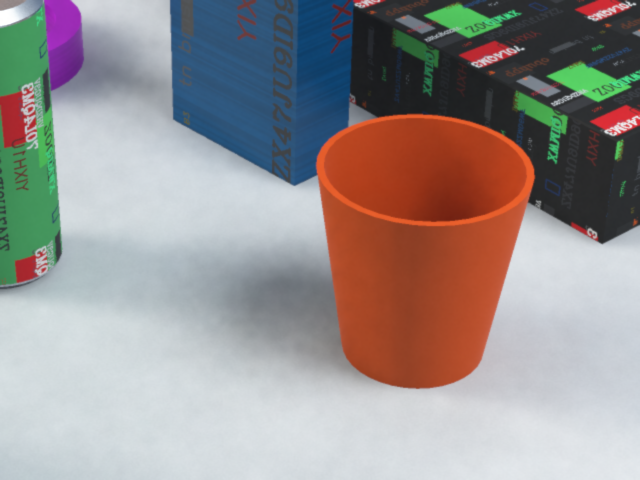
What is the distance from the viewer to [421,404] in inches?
26.17

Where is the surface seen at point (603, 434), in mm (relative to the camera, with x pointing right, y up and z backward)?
(114, -78, -652)

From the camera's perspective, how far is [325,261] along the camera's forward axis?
0.75 meters

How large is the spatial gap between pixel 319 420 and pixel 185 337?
0.08 meters

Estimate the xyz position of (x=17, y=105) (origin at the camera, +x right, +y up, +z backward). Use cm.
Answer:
(-12.6, 5.6, -67.6)

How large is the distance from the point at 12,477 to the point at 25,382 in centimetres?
5.8

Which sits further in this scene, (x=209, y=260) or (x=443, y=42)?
(x=443, y=42)

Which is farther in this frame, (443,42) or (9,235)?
(443,42)

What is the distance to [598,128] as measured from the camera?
29.34 inches

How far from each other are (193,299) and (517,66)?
202 millimetres

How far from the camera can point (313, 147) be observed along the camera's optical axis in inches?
31.58

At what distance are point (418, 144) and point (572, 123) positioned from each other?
101 millimetres

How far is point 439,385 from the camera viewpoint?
674mm

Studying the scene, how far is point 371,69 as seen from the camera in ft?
2.81

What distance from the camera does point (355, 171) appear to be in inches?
26.85

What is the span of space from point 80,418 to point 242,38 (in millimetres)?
226

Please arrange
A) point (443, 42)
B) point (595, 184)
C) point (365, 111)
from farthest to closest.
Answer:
point (365, 111)
point (443, 42)
point (595, 184)

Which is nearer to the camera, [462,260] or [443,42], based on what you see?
[462,260]

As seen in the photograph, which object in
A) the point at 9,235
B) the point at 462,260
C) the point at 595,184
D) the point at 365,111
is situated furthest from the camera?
the point at 365,111

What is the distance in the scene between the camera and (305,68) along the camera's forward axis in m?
0.77

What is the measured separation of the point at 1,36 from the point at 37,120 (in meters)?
0.05

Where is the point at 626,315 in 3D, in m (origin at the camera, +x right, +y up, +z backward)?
(0.136, -0.033, -0.721)

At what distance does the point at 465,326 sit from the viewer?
2.152ft
